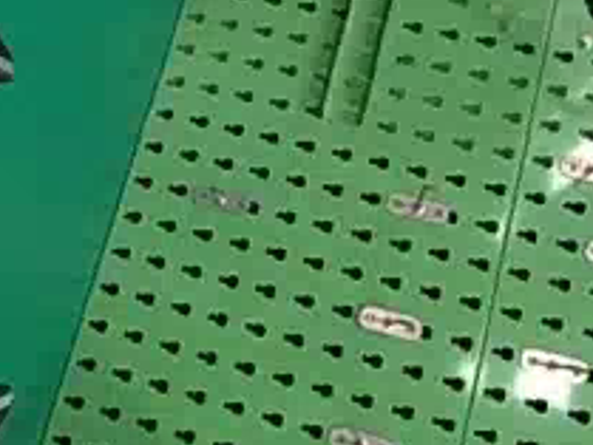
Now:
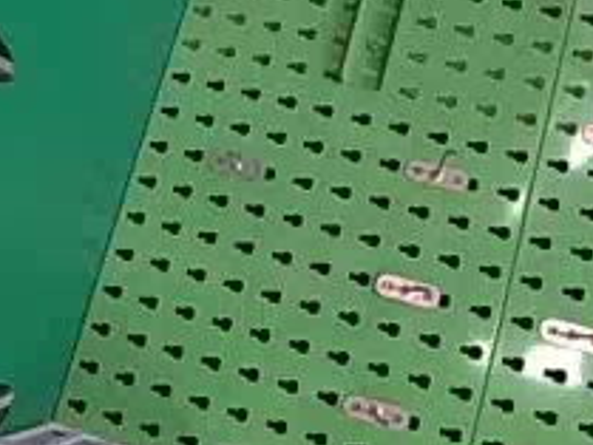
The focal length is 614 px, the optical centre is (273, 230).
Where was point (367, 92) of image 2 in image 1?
[348, 127]
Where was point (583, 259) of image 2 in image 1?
[560, 290]
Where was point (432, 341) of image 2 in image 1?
[415, 372]
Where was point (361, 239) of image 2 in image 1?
[343, 272]
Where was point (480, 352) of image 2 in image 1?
[463, 383]
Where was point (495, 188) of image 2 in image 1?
[474, 220]
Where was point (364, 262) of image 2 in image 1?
[347, 294]
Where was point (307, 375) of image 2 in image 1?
[292, 408]
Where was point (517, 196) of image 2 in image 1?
[496, 228]
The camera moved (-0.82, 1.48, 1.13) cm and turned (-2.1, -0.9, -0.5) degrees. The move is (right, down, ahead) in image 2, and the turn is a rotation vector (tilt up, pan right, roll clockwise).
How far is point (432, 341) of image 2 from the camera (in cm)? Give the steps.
Match in image 1: (415, 372)
Lens distortion: small
Corrected for the turn = (415, 372) rotated by (2.1, 0.9, 0.5) degrees = (423, 350)
Shift in x = 423 - 432 = -9 px, too small to triangulate
Estimated depth: about 75.3 cm
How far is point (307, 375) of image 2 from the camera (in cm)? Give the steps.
Match in image 1: (292, 408)
Lens distortion: small
Corrected for the turn = (292, 408) rotated by (2.1, 0.9, 0.5) degrees = (300, 384)
Shift in y = 384 - 375 = 9 px, too small to triangulate
Estimated depth: about 74.6 cm
